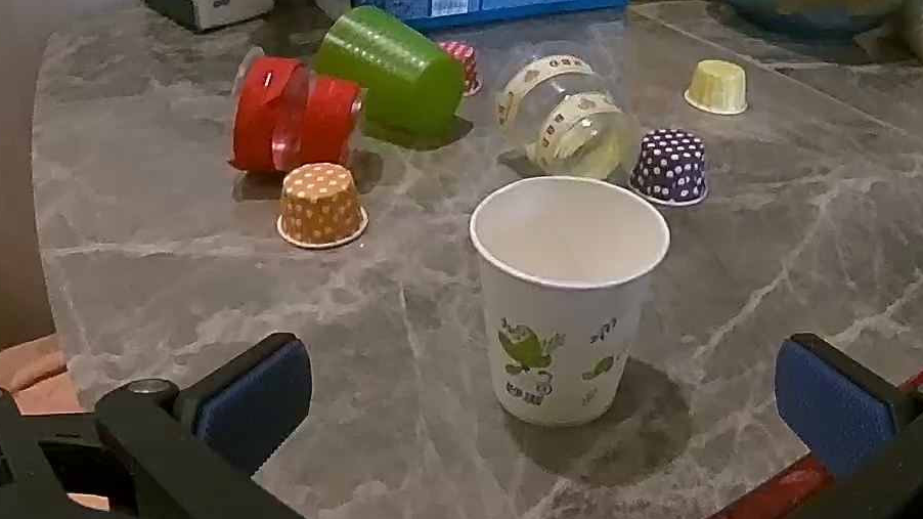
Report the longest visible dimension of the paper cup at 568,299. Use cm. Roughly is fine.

About 9 cm.

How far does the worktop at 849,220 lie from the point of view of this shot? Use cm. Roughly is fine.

About 43 cm.

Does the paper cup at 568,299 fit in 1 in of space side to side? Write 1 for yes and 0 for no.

0

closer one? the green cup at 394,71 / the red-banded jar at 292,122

The red-banded jar.

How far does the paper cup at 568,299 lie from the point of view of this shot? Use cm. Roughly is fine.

About 24 cm.

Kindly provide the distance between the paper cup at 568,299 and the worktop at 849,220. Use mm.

About 256 mm.

